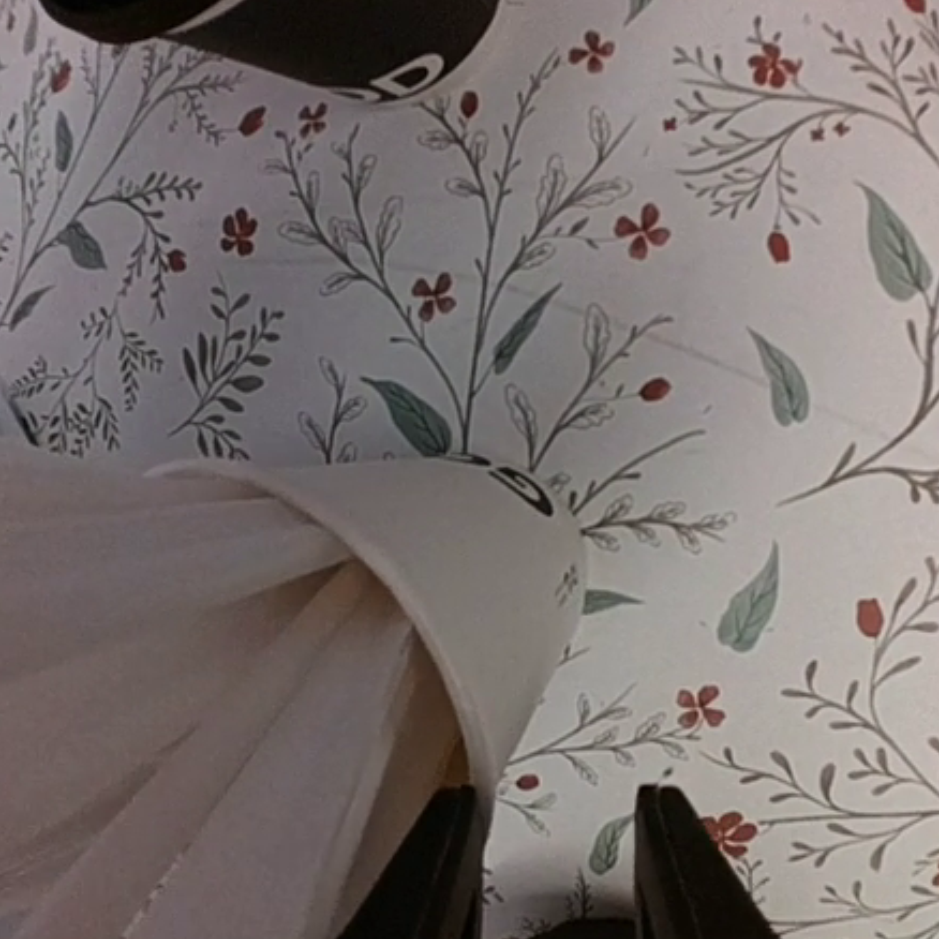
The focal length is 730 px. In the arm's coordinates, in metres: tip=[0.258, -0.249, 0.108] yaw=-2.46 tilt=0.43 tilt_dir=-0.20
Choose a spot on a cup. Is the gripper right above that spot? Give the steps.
Cup: pixel (371, 22)
Where the gripper would land: (669, 591)
Gap right in the image ~ -0.057 m
Gap up in the image ~ 0.139 m
Image right, in the arm's axes = (cos(yaw), sin(yaw)) = (cos(-2.46), sin(-2.46)) = (-0.777, -0.630)
Image up, in the arm's axes = (-sin(yaw), cos(yaw)) = (0.630, -0.777)
Move = gap right * image right + gap up * image up = -0.057 * (-0.777, -0.630) + 0.139 * (0.630, -0.777) = (0.132, -0.072) m
Goal = tip + move = (0.258, -0.249) + (0.132, -0.072) = (0.390, -0.321) m
Distance to move = sqrt(0.132**2 + (-0.072)**2) = 0.150 m
Lined up (within 0.02 m)? 0.150 >= 0.02, so no
